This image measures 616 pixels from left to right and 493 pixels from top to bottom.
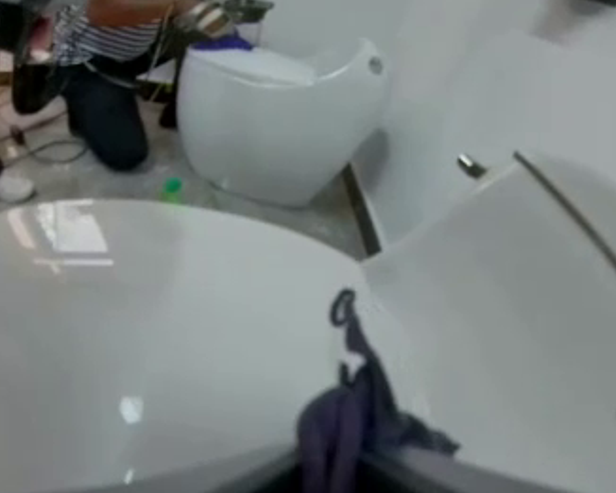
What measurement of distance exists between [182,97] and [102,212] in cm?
84.2

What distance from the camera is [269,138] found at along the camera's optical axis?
2.902ft

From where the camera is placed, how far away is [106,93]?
0.808 metres

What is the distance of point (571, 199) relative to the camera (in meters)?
0.180

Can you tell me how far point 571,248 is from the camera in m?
0.170

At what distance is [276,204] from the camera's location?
1095mm

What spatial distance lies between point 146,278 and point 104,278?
1.23 inches

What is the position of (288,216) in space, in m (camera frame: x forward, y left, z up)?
(1.081, 0.074, 0.114)

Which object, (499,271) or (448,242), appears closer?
(499,271)

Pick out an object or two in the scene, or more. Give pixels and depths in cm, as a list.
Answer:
- dark cloth [335, 456]: 8.1 cm

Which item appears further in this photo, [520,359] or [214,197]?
[214,197]

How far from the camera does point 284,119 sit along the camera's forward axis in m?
0.841

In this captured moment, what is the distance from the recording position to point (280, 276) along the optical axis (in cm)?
22.8

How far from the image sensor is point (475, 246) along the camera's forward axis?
24.5 cm

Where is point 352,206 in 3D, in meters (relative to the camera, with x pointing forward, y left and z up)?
(1.299, -0.199, 0.182)

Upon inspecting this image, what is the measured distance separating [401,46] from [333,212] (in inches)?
34.71

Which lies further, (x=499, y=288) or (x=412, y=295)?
(x=412, y=295)

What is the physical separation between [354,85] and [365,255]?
0.586 metres
